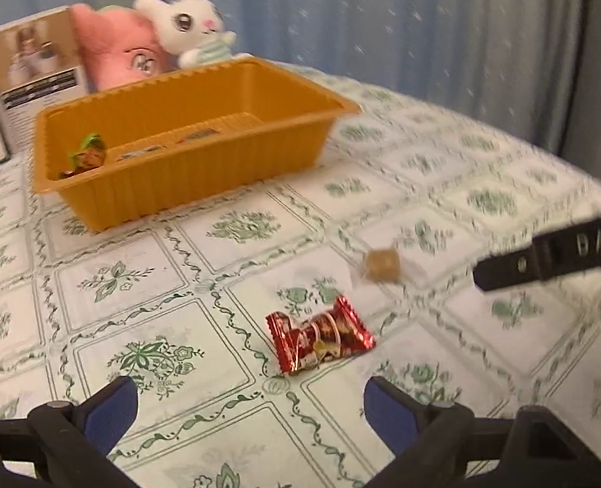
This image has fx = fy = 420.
What's the range from the camera to point (120,342)?
Answer:
22.1 cm
Would you say point (530,293) lies more than 10 cm from where the camera is?
Answer:
yep
Work out how far point (223,406) is from the camera's viewpoint.
Answer:
18.9 cm
which one is more distant point (491,87) or point (199,77)
Answer:
point (491,87)
Nearer to camera: point (242,120), or point (292,146)?
Answer:
point (292,146)
Please compute the straight-line distance between point (199,77) and point (292,146).
Answer:
18.3 cm
